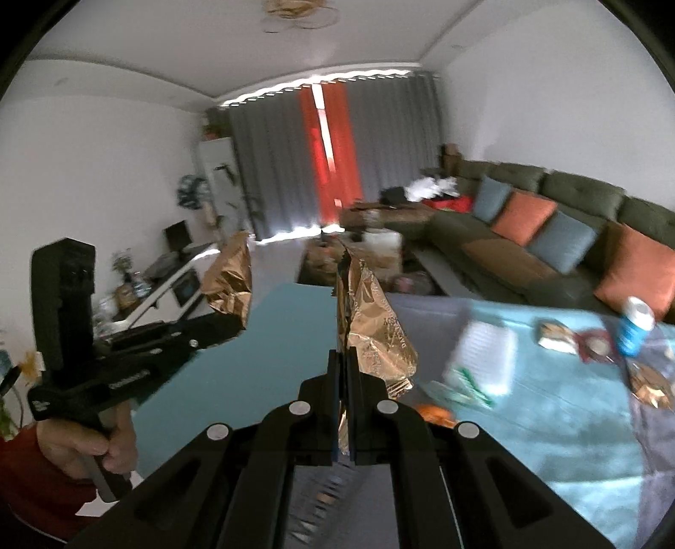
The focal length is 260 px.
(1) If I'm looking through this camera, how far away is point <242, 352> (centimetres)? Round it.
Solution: I'd estimate 37 cm.
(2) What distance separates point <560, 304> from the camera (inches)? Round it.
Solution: Estimated at 32 in.
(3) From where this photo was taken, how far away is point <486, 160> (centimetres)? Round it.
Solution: Somewhere near 248 cm.
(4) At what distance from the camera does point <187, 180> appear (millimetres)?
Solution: Around 2758 mm.
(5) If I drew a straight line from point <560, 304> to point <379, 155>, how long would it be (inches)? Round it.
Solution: Close to 128 in.
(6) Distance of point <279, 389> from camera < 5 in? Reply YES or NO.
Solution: NO
